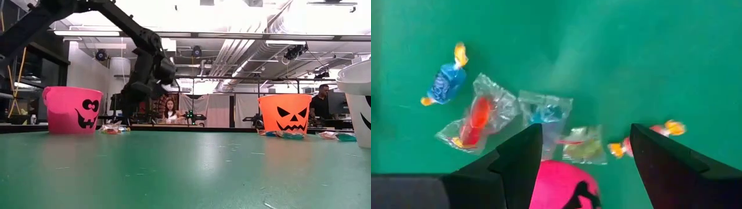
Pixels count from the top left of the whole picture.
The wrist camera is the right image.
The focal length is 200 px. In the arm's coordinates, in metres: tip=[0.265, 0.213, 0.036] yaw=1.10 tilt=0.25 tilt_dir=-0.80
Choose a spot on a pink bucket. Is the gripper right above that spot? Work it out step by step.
Pink bucket: at (559, 187)
Where the gripper would land: (590, 91)
Error right in the picture ≈ -0.021 m
Error up in the picture ≈ -0.076 m
Picture right, in the arm's axes = (cos(yaw), sin(yaw)) = (cos(1.10), sin(1.10)) = (0.454, 0.891)
Picture up, in the arm's axes = (-sin(yaw), cos(yaw)) = (-0.891, 0.454)
Move = error right × picture right + error up × picture up = -0.021 × (0.454, 0.891) + (-0.076) × (-0.891, 0.454) = (0.058, -0.053) m
New position = tip + move = (0.265, 0.213) + (0.058, -0.053) = (0.323, 0.160) m
Distance to move = √(0.058² + (-0.053)²) = 0.079 m
Lined up (within 0.02 m)? 0.079 ≥ 0.02, so no
